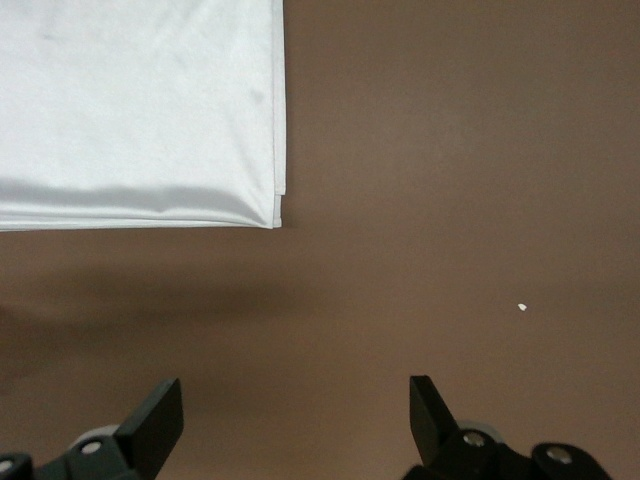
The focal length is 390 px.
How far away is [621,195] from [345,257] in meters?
0.34

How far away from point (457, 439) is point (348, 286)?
1.211 feet

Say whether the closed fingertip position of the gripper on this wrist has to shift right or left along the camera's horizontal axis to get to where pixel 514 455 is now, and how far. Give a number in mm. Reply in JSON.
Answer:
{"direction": "right", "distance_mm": 63}

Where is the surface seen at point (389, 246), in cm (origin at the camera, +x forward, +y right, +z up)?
(46.7, 8.1, -0.6)

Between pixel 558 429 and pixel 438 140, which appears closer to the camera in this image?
pixel 438 140

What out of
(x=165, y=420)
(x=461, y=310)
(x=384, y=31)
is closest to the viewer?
(x=165, y=420)

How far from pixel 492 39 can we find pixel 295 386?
0.47m

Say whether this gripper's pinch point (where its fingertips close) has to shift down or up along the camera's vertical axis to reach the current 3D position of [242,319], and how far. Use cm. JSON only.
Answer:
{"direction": "down", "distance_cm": 3.7}

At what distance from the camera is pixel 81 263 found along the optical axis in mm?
470

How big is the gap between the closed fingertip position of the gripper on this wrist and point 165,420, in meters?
0.05

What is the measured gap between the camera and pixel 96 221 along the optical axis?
0.46 m

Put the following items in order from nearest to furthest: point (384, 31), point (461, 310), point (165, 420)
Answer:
point (165, 420)
point (384, 31)
point (461, 310)

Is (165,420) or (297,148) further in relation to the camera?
(297,148)

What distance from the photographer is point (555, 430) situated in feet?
1.66

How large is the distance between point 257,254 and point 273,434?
242mm

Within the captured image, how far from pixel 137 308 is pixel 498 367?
46.2 cm

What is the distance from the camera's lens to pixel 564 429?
0.50 metres

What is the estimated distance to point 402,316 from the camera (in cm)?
48.1

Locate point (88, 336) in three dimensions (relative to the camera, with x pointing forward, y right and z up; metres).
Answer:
(0.485, -0.296, -0.120)

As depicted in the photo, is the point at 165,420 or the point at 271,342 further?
the point at 271,342

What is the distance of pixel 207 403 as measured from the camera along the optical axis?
50.0cm

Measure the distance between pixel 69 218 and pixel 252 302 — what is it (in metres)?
0.24

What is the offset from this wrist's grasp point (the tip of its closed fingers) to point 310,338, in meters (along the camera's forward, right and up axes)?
(0.321, -0.004, -0.062)

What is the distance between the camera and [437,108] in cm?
44.2

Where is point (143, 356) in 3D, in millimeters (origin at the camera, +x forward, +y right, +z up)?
(489, -227, -146)

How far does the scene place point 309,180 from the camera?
1.493 ft

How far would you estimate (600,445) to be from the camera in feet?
1.67
